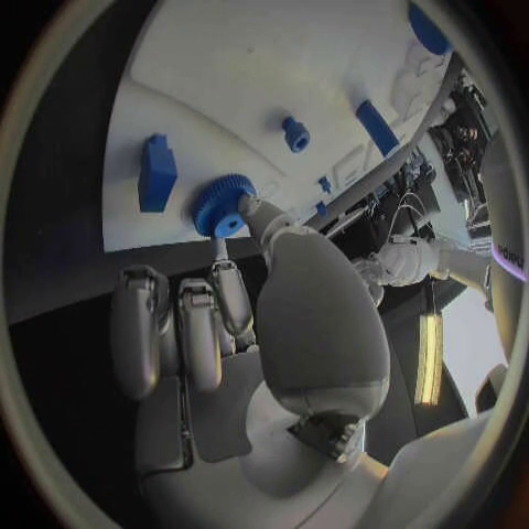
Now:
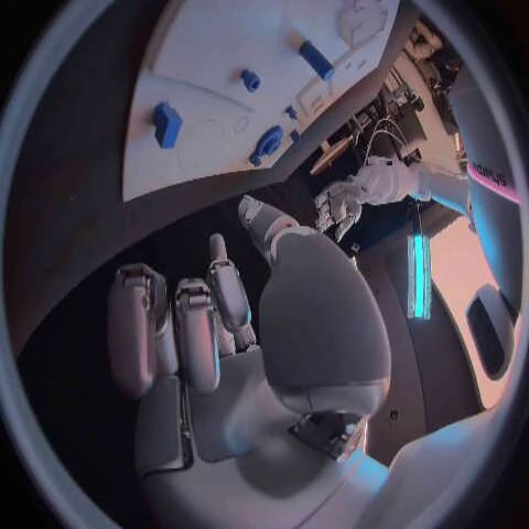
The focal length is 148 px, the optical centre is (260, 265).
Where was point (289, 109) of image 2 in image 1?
[322, 180]
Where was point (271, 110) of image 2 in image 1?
[304, 178]
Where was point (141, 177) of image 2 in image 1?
[126, 231]
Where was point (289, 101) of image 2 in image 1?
[324, 171]
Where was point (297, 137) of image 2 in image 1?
[322, 208]
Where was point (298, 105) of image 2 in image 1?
[332, 176]
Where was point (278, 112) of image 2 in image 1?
[310, 182]
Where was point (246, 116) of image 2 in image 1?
[274, 180]
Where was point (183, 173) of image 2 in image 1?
[185, 234]
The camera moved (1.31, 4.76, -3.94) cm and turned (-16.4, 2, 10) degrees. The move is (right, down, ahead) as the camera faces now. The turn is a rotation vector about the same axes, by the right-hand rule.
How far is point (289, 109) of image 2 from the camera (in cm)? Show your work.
Same point in image 1: (322, 180)
Lens distortion: too large to triangulate
Estimated depth ≈ 19.2 cm
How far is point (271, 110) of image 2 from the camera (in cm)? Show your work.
Same point in image 1: (304, 178)
Lens distortion: too large to triangulate
Estimated depth ≈ 17.6 cm
